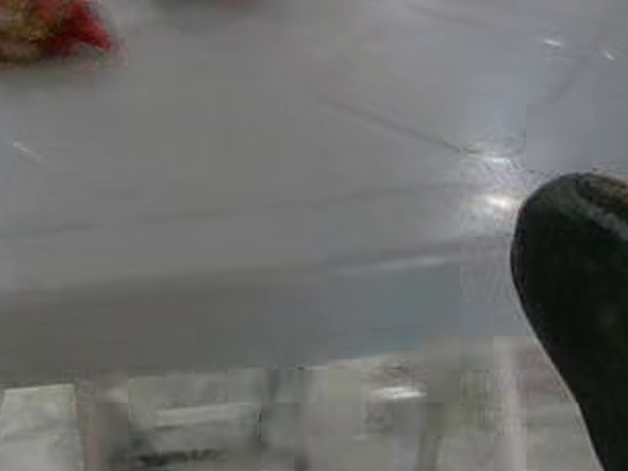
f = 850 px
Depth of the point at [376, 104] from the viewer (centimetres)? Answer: 36.3cm
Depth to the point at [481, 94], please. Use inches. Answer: 14.4in
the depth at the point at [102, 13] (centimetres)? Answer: 47.5cm
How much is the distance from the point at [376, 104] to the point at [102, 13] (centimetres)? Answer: 20.2cm
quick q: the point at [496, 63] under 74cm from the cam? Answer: yes
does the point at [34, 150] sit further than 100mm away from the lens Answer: yes
